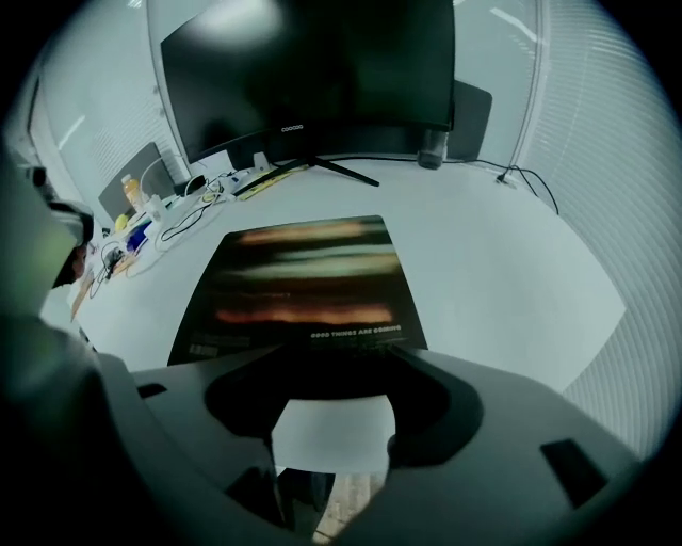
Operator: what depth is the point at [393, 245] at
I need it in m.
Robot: 0.176 m
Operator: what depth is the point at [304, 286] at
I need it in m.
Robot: 0.148 m
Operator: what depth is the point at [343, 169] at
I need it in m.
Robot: 0.310 m
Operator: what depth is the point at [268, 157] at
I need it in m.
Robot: 0.400 m
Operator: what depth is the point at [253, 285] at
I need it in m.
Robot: 0.152 m
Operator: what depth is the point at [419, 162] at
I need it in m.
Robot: 0.363 m
